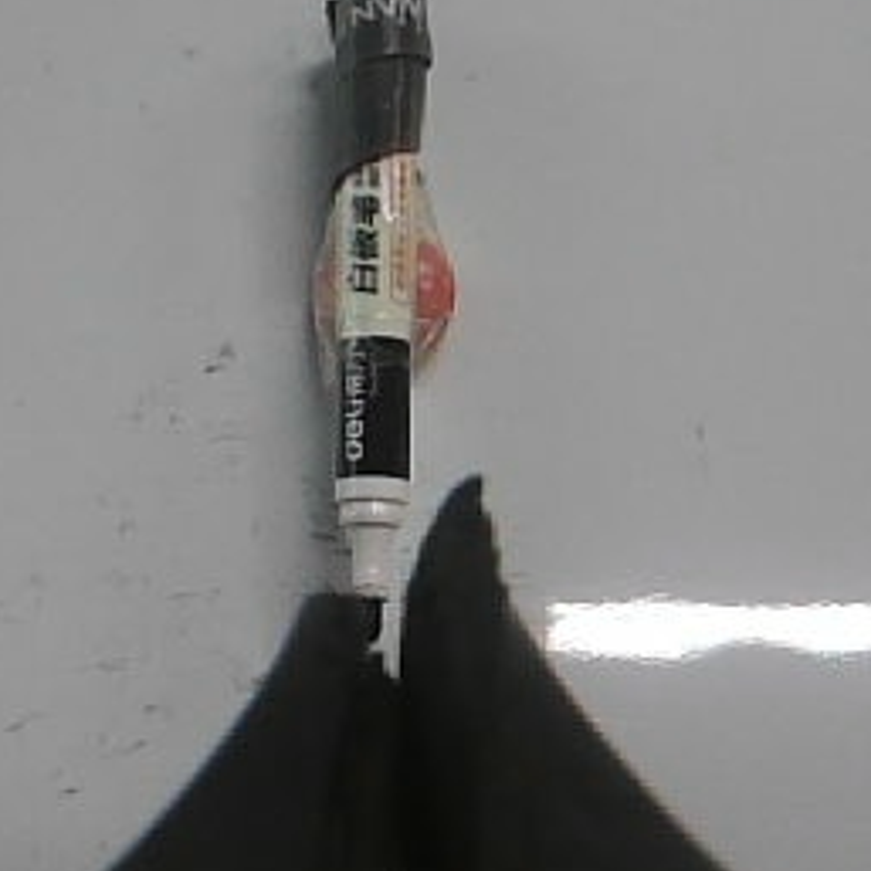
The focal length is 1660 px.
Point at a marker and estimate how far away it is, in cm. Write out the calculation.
Location: (384, 289)
Edges: (316, 301), (452, 301)
Size in the image = 452 - 316 = 136 px
Physical size ≈ 2.8 cm
Depth = focal length * physical size / size in the image = 1660 * 2.8 / 136 = 34.2 cm
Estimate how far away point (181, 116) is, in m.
0.361
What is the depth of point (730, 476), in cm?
34.2
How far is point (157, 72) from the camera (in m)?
0.363
